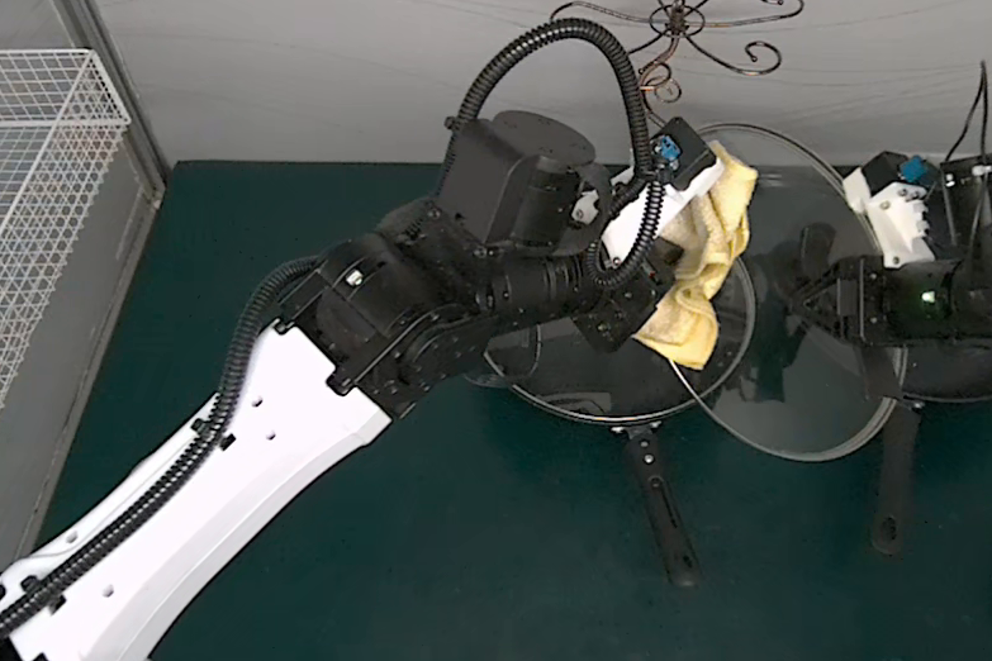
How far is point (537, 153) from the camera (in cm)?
45.8
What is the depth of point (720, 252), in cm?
58.6
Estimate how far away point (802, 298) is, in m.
0.752
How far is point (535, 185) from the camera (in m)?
0.466
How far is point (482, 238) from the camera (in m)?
0.466
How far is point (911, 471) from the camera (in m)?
0.855
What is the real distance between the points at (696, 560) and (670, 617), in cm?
12.1
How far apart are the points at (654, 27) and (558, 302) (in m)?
0.483
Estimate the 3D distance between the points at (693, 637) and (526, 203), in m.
0.561
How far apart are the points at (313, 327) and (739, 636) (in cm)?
59.0
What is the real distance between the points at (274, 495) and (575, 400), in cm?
71.0
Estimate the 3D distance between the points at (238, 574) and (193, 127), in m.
0.883
